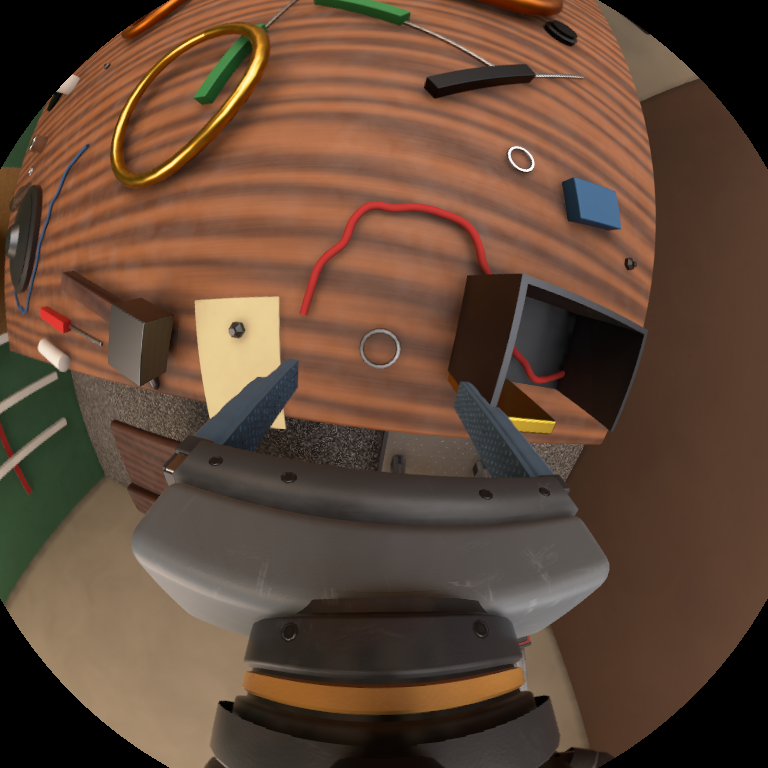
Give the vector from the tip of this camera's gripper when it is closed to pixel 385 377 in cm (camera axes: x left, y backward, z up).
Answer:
(-0.6, -12.0, 0.8)

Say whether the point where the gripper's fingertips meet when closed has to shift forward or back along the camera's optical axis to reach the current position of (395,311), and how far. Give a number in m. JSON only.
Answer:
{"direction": "forward", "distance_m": 0.090}

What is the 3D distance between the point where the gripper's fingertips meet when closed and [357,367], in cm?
12.0

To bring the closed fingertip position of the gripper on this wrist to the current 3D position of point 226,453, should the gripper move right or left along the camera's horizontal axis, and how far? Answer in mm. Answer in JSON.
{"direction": "left", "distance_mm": 45}

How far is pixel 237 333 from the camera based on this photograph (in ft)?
0.942

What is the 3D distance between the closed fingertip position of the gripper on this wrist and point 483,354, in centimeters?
9.8

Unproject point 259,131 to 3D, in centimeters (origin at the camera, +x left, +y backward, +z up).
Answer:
(15.9, -20.1, 32.2)

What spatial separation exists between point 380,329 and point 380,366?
0.045 m

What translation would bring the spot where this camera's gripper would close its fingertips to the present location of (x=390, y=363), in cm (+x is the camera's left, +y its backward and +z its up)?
(-1.2, -10.7, 2.5)

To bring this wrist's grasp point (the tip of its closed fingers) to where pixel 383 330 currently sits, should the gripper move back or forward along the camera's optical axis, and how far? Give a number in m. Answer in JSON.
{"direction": "forward", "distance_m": 0.092}

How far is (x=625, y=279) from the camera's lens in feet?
0.901

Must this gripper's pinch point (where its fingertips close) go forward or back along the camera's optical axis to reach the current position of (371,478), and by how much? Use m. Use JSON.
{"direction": "back", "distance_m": 0.134}

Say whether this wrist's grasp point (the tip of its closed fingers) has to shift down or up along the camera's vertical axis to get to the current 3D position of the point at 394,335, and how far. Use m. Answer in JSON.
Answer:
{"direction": "up", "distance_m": 0.056}

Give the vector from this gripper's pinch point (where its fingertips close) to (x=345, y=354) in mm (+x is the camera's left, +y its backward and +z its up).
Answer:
(42, -108, 36)

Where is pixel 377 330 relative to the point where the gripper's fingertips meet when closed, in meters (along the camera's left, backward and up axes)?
(0.003, -0.092, 0.062)

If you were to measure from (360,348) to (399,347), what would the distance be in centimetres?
4.6

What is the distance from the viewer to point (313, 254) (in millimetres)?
271

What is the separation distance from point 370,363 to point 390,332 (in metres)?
0.044

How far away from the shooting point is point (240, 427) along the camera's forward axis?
0.347 ft

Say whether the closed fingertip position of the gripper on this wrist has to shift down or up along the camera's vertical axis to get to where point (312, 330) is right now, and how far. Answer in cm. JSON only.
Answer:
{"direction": "up", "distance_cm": 6.4}
